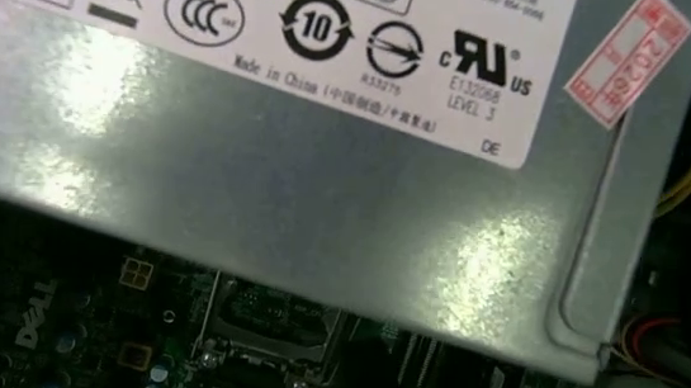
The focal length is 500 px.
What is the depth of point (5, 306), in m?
0.183
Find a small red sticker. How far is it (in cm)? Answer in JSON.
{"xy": [653, 29], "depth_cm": 5.4}
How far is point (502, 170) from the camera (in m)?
0.053
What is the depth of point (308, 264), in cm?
5.1
